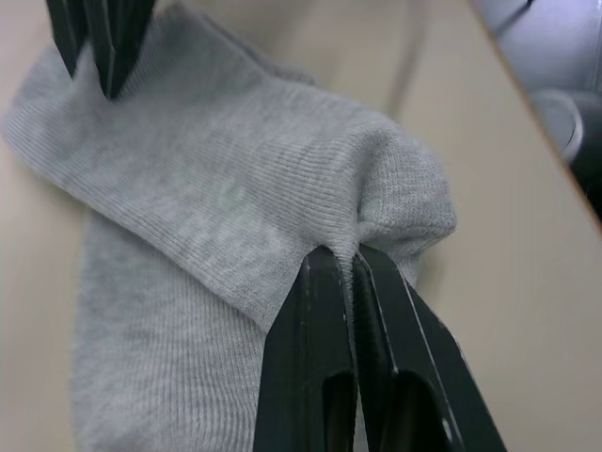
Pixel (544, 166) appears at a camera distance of 15.5 cm.
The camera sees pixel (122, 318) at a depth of 10.5 cm.
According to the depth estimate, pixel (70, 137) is 13.2 cm from the camera.
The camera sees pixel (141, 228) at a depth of 11.2 cm.
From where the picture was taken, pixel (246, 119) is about 12.8 cm away.
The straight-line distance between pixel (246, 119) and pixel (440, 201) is 7.0 cm.
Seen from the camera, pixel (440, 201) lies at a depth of 10.1 cm.
